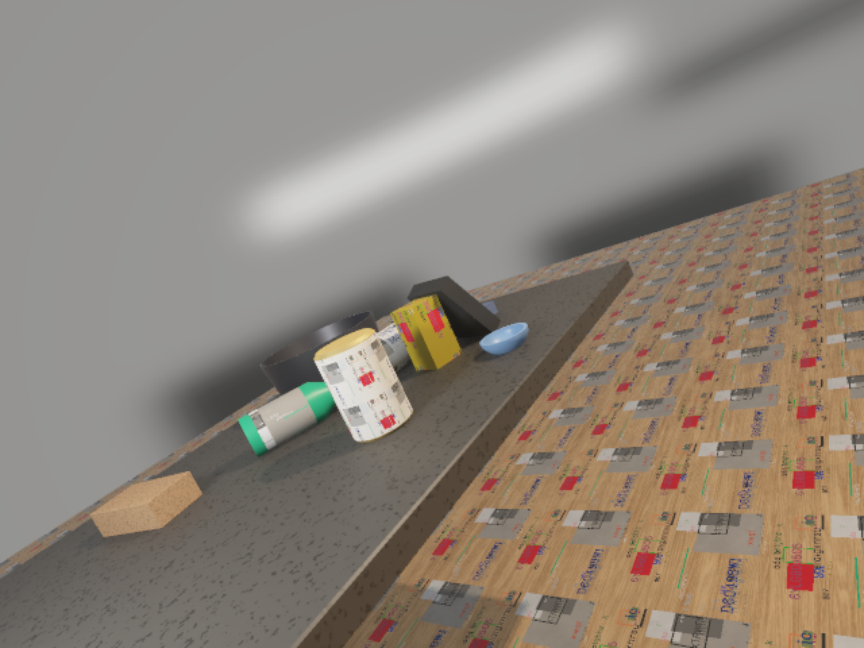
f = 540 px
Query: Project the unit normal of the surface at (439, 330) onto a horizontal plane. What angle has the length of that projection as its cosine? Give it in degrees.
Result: 0
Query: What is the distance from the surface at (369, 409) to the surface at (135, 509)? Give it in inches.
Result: 12
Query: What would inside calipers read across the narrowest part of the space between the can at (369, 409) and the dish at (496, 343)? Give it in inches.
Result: 5
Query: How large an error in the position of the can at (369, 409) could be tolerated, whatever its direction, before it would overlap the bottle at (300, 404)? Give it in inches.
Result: 4
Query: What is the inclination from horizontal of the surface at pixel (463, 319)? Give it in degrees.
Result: 59
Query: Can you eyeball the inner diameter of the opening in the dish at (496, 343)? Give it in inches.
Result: 2
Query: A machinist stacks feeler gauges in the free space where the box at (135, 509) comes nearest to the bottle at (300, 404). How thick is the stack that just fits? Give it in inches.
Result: 3
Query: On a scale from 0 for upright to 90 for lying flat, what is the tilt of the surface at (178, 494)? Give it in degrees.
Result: 0
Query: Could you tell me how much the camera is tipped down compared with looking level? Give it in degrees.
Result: 11
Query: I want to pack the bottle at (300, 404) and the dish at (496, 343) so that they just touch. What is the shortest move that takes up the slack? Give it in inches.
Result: 8
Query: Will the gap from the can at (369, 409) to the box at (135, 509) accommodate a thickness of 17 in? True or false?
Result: False.
